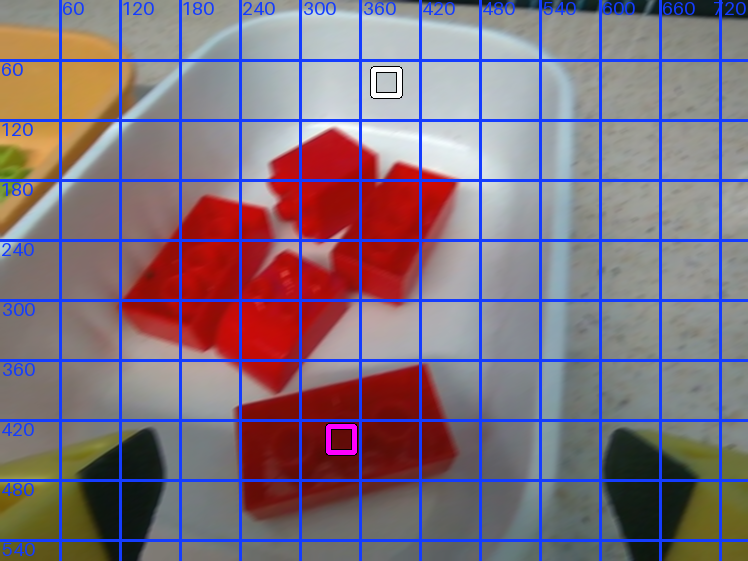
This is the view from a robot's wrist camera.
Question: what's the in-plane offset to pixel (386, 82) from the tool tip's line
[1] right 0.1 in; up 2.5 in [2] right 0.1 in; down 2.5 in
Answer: [1] right 0.1 in; up 2.5 in

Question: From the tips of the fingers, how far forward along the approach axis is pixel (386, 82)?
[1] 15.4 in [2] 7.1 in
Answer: [2] 7.1 in

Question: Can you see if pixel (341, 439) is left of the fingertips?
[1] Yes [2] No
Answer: [1] Yes

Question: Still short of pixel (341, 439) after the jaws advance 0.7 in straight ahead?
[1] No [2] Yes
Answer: [2] Yes

